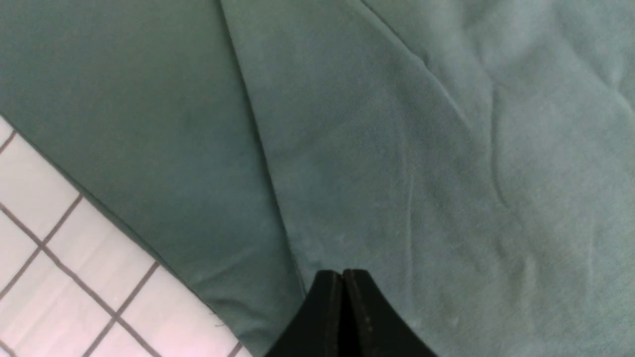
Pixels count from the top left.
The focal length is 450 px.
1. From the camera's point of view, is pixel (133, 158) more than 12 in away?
No.
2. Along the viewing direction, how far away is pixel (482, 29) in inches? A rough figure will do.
Around 7 in.
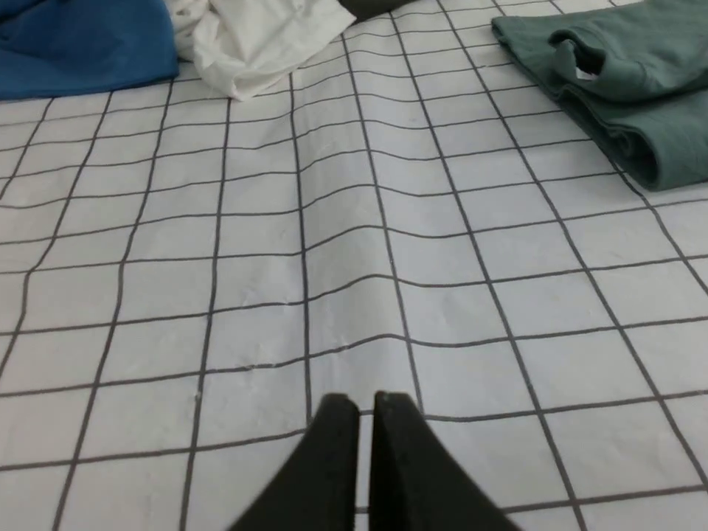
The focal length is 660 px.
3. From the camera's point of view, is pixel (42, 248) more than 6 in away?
Yes.
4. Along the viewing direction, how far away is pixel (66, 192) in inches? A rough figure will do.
Around 17 in.
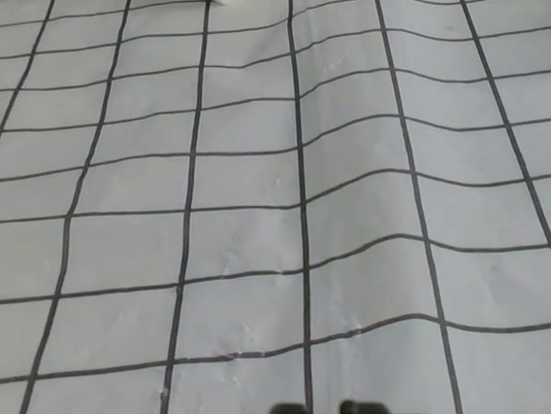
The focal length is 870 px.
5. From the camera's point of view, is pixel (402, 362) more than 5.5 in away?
Yes.
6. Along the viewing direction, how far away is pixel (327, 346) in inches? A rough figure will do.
Around 12 in.
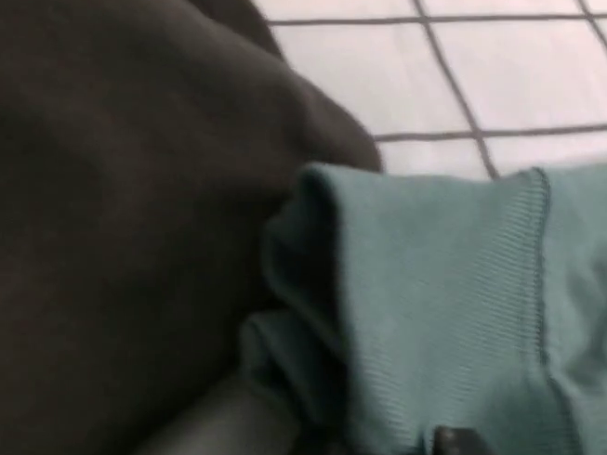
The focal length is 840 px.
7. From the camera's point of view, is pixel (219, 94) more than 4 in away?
Yes.
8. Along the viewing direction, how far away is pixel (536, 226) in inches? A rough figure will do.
Around 6 in.
